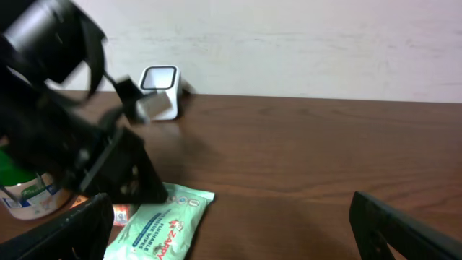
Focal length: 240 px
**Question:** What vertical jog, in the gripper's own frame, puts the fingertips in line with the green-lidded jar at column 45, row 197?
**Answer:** Down 12.3 cm.

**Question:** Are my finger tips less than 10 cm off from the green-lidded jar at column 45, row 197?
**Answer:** No.

